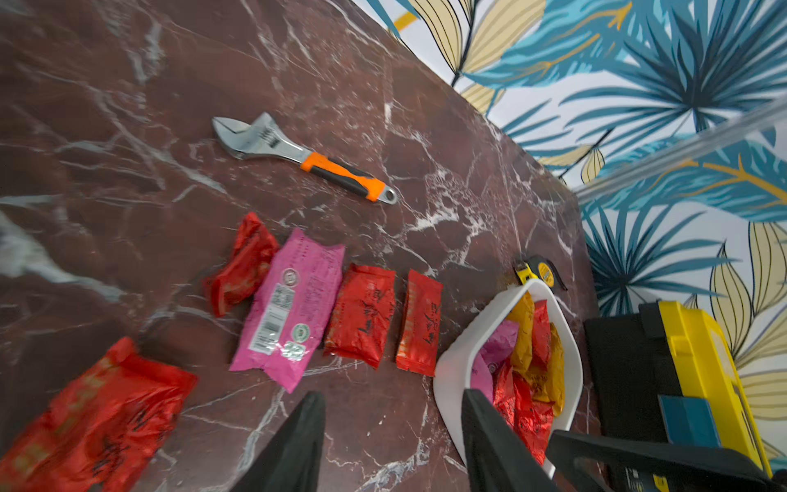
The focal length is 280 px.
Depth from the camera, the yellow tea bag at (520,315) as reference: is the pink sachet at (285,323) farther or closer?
Closer.
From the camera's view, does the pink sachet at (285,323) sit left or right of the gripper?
Left.
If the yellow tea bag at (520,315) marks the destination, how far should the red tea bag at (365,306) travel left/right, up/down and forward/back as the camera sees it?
Right: 20.0 cm; down: 3.4 cm; forward: 10.9 cm.
